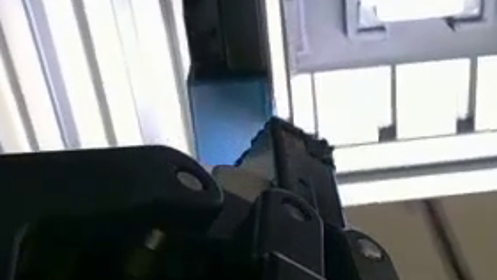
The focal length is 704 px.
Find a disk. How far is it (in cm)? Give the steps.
Pixel: (226, 114)
Edge pixels: (194, 123), (271, 116)
Size in pixels = sqrt((271 - 194)^2 + (123 - 116)^2) = 77 px
True size: about 1.9 cm
Distance = focal length * true size / size in pixels = 704 * 1.9 / 77 = 17.4 cm
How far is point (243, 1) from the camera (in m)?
0.16
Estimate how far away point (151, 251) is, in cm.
10.5
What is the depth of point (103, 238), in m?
0.10
